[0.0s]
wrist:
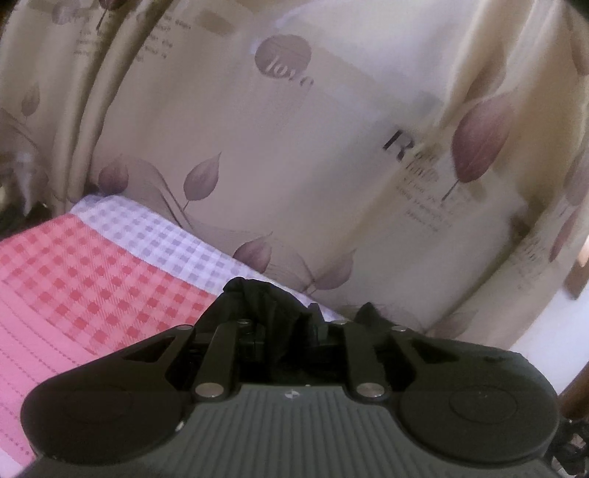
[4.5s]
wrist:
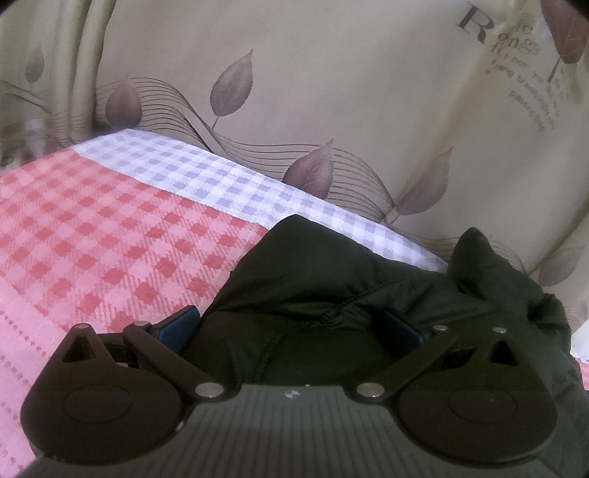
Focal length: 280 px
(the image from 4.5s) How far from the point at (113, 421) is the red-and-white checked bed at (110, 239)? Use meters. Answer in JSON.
{"value_m": 0.16}
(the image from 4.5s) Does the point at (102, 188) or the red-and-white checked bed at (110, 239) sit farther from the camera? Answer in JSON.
{"value": "point at (102, 188)"}
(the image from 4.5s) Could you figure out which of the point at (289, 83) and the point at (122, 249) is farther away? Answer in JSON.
{"value": "point at (289, 83)"}
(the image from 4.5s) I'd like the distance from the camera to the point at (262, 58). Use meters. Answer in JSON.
{"value_m": 0.27}
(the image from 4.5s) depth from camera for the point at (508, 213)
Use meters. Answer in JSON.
{"value_m": 0.26}
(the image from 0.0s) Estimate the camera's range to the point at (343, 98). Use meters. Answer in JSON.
{"value_m": 0.35}
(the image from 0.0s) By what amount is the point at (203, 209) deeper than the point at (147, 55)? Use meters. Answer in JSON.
{"value_m": 0.16}
